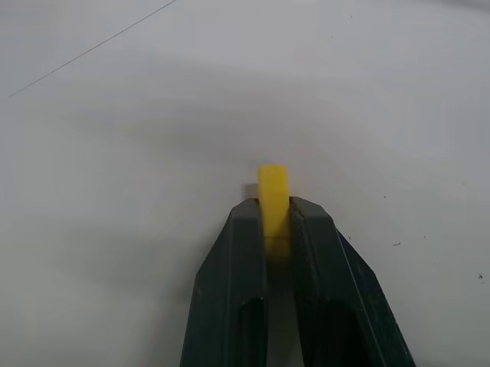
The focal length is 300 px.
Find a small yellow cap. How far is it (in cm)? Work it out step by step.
Pixel: (273, 193)
Opposite edges: (272, 163), (274, 264)
Span in pixels = √((274 - 272)² + (264 - 163)²) = 101 px
True span ≈ 3.1 cm
Depth = focal length × true span / span in pixels = 300 × 3.1 / 101 = 9.2 cm
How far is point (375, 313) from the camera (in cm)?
6.0
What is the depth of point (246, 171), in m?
0.109
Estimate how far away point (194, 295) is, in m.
0.063
